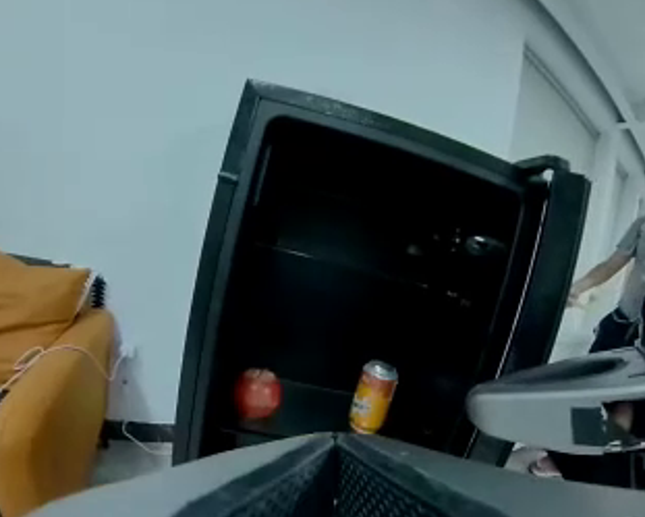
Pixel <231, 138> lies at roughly 313 mm from the camera.
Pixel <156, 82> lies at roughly 832 mm from the camera.
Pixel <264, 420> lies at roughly 455 mm from the camera.
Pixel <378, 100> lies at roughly 1126 mm from the camera.
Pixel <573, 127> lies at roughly 2035 mm from the camera.
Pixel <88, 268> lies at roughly 765 mm from the camera.
